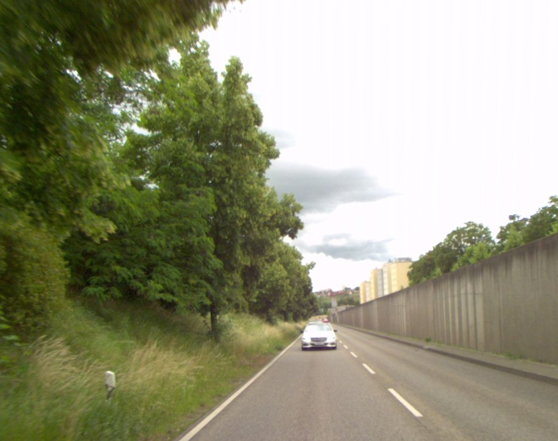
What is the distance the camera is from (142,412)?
6.92 meters

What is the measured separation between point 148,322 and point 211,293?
2309mm

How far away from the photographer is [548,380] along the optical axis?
921 centimetres

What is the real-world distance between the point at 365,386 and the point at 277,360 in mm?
8765

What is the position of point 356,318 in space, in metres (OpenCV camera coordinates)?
(12.64, 15.74, 72.00)

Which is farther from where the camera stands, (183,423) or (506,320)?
(506,320)

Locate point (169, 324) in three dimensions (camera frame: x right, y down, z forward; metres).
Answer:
(-4.07, 3.93, 17.18)

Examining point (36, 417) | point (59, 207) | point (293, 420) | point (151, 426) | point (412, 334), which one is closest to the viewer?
point (36, 417)

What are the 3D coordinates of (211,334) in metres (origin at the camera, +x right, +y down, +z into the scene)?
(-2.69, 4.54, 18.11)

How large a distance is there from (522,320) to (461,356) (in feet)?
11.1

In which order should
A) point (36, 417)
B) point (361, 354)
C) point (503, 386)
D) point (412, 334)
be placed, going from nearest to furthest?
point (36, 417) → point (503, 386) → point (361, 354) → point (412, 334)

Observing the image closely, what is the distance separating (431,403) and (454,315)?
12.0 meters

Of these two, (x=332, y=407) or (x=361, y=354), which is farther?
(x=361, y=354)

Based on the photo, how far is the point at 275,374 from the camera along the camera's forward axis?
13.9 meters

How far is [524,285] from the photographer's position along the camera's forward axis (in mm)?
12432

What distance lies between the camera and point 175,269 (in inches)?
702

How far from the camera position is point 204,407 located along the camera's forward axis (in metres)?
8.69

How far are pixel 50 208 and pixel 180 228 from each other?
8.37 metres

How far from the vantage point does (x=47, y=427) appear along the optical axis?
16.1 feet

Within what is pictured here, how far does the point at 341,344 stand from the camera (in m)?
27.6

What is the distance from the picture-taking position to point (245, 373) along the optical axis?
47.0 ft

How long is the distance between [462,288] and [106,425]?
51.7ft

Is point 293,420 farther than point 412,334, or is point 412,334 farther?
point 412,334
